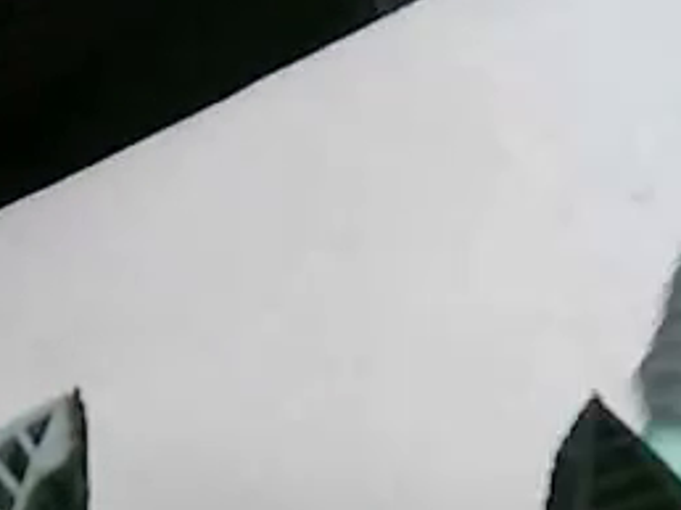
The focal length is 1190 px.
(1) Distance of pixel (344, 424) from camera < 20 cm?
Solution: no
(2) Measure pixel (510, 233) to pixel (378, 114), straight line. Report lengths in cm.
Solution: roughly 7.7 cm
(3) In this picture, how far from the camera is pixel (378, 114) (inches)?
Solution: Pixel (378, 114) sits about 19.2 in away.
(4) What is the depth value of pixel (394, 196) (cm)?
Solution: Somewhere near 46.5 cm.
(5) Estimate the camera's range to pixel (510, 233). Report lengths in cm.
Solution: I'd say 44.9 cm.
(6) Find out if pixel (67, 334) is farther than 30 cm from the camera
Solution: yes
